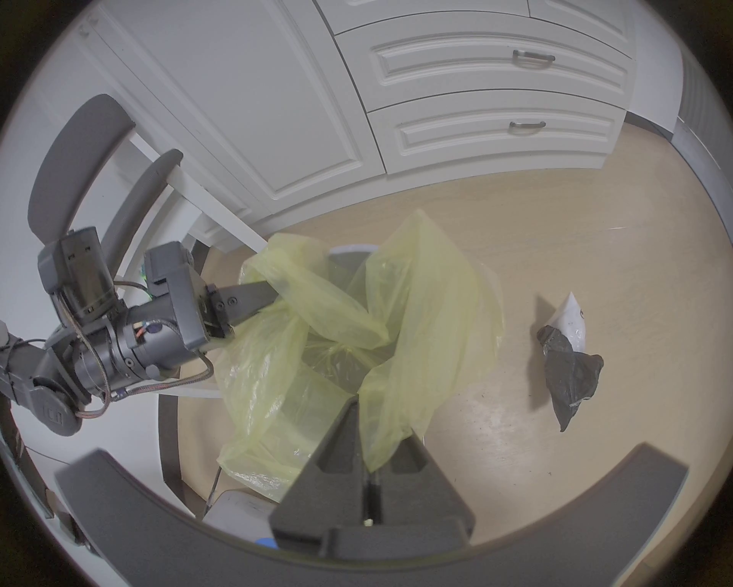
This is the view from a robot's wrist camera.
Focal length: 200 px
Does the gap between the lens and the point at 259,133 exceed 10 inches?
yes
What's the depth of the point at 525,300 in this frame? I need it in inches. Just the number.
13.7
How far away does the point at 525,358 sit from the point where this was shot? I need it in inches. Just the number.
12.2
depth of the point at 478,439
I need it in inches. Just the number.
11.3
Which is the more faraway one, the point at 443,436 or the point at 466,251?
point at 466,251
